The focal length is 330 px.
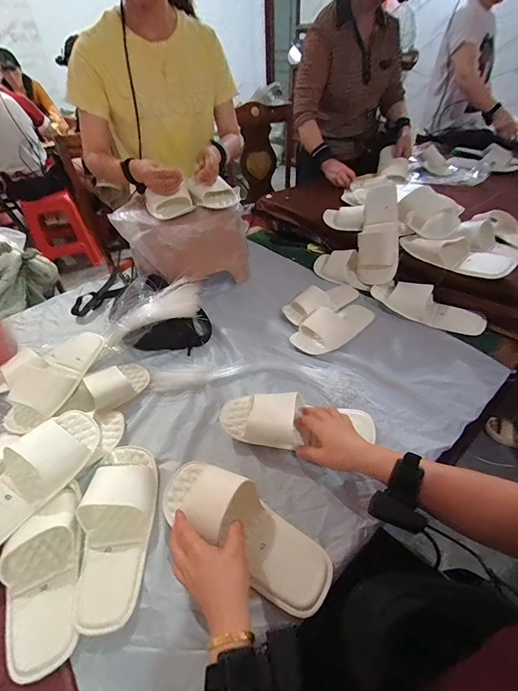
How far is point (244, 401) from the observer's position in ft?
2.107

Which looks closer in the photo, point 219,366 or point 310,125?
point 219,366

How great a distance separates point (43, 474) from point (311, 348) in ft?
1.789

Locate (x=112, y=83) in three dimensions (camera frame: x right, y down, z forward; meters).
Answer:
(-0.366, -0.654, 0.833)

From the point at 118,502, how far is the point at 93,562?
0.082 meters

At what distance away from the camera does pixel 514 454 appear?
4.138 ft

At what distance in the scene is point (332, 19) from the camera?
3.594 ft

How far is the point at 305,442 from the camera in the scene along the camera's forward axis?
572 millimetres

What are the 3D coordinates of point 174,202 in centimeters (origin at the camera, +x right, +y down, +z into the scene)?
(-20.9, -35.3, 82.3)

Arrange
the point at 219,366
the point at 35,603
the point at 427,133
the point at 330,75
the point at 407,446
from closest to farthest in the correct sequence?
the point at 35,603 → the point at 407,446 → the point at 219,366 → the point at 330,75 → the point at 427,133

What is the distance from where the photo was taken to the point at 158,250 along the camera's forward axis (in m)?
0.824

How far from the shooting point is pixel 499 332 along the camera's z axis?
77.8 cm

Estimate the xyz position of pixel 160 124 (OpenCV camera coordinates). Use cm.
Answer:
(-27.0, -60.4, 91.2)

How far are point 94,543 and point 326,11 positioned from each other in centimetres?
165.2

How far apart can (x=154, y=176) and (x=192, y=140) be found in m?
0.296

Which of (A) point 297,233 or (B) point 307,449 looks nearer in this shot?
(B) point 307,449

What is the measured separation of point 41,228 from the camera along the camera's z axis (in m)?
2.232

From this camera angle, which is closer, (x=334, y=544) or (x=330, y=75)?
(x=334, y=544)

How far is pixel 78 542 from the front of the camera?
1.587 ft

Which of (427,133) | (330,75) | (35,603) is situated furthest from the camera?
(427,133)

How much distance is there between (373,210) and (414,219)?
4.44 inches

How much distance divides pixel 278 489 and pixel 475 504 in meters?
0.274

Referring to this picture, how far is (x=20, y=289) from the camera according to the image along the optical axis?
1156 mm
